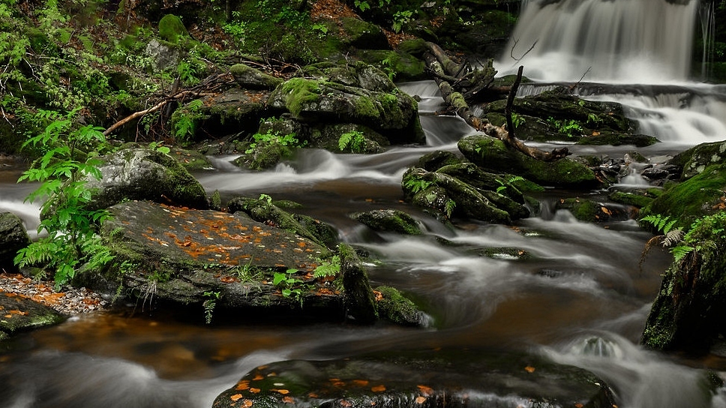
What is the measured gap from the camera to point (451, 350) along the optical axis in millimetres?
5503

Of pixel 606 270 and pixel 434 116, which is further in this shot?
pixel 434 116

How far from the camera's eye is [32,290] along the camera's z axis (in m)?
6.25

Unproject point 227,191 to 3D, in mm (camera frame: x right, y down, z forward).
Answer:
(-1879, -173, 10084)

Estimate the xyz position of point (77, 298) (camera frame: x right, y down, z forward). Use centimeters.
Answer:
(-247, 81, 624)

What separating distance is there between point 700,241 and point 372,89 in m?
8.84

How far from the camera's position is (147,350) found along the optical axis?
18.0 ft

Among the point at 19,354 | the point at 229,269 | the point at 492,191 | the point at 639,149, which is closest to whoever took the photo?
the point at 19,354

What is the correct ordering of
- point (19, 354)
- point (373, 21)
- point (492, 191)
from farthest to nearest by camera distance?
point (373, 21)
point (492, 191)
point (19, 354)

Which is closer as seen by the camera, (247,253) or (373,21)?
(247,253)

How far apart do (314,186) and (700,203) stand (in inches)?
197

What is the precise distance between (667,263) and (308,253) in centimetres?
381

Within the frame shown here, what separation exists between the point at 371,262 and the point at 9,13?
877 cm

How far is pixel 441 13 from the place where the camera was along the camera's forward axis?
1941 centimetres

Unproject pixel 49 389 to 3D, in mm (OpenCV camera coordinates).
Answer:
(-2104, 1241, 4837)

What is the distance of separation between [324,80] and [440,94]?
11.1 feet

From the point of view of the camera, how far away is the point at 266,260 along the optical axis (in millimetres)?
6382

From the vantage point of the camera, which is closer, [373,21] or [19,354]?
[19,354]

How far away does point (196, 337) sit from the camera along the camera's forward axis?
18.9 feet

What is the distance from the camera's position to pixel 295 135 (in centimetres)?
1235

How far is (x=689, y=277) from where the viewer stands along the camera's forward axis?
18.4ft

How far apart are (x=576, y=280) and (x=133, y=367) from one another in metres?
4.40

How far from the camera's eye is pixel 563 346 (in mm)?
6039
